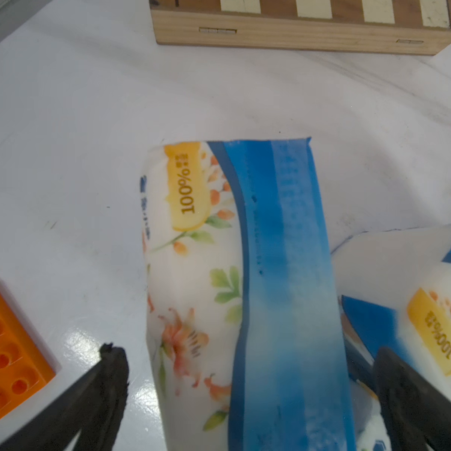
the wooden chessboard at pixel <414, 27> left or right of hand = right
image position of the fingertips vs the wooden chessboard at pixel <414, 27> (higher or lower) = lower
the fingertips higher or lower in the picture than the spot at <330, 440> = higher
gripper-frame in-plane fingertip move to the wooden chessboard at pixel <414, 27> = 121 mm to the right / 123 mm up
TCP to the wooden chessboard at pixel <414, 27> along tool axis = 167 mm
